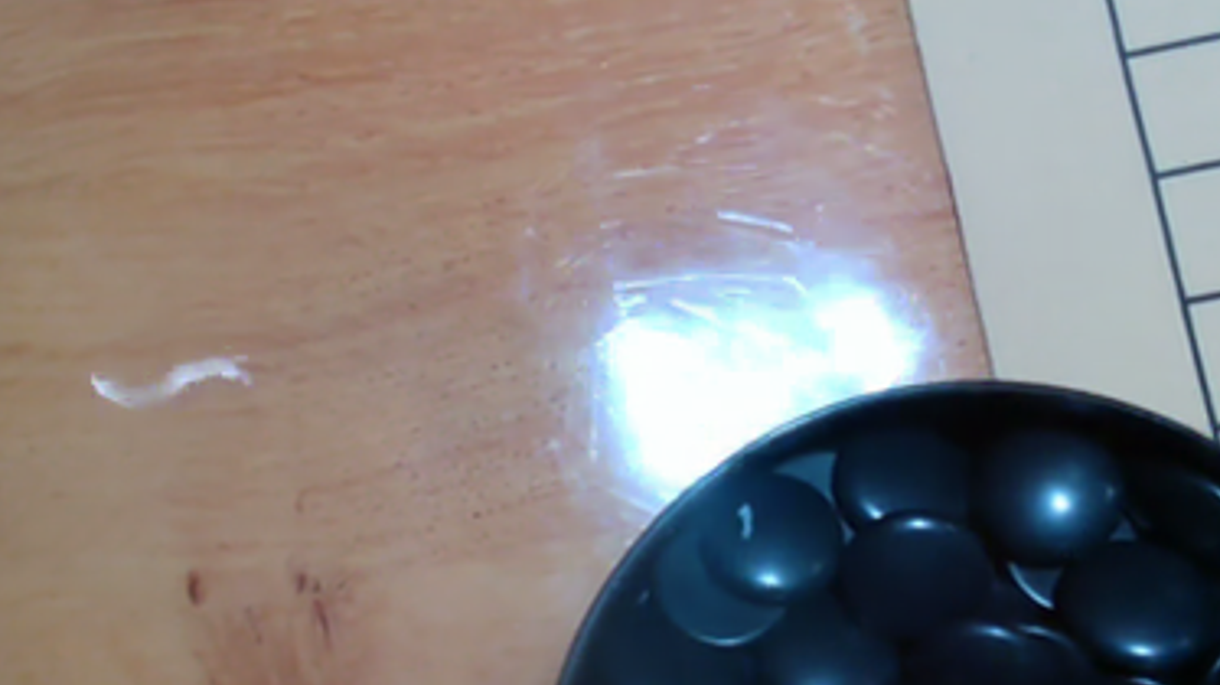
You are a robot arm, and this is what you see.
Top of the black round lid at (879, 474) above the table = 3.6 centimeters
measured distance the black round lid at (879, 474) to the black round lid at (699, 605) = 3.4 centimeters
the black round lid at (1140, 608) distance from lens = 22.0 centimeters
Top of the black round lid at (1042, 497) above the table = 3.7 centimeters
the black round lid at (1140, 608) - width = 2.1 centimeters
